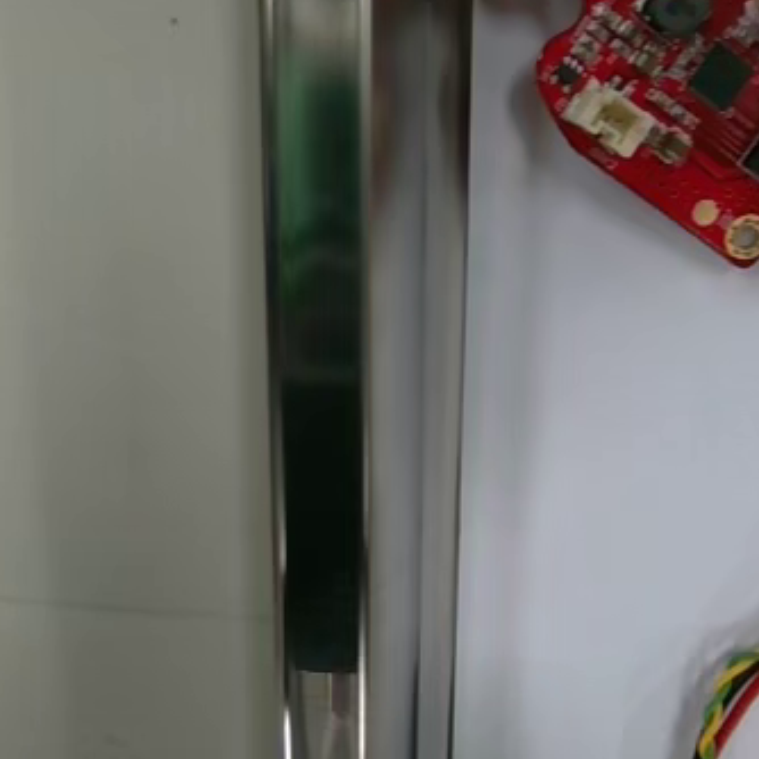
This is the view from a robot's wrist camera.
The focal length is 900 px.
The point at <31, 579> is 0 cm above the table.
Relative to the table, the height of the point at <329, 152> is 3 cm.
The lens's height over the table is 13 cm.
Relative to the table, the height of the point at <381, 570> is 3 cm.
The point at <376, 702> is 3 cm above the table.
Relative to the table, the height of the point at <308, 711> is 3 cm.
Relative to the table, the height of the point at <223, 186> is 0 cm.
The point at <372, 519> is 3 cm above the table.
